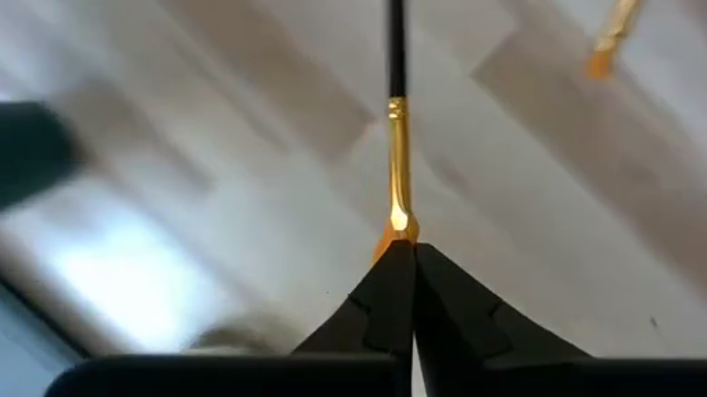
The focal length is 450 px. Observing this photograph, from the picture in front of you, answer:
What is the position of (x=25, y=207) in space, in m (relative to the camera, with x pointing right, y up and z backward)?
(-0.211, -0.006, -0.297)

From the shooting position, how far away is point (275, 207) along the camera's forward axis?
0.24 meters

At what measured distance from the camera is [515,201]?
0.20 m

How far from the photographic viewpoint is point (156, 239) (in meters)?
0.27

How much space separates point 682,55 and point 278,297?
0.23 metres

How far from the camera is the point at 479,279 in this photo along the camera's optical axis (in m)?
0.22

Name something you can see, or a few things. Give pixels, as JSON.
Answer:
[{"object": "thin dark paintbrush", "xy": [394, 94]}]

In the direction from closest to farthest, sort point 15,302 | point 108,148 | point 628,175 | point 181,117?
1. point 628,175
2. point 181,117
3. point 108,148
4. point 15,302

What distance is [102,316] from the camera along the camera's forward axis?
1.014 feet

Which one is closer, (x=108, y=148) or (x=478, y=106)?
(x=478, y=106)

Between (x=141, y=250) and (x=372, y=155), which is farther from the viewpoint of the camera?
(x=141, y=250)

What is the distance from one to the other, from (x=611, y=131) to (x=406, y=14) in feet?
0.33

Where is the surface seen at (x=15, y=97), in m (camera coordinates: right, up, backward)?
(-0.198, 0.060, -0.269)

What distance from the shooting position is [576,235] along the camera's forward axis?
20.1 cm

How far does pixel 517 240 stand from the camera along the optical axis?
0.689 ft

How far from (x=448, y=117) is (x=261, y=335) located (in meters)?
0.17

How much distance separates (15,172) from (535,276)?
0.918 feet

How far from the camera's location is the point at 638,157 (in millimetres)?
183
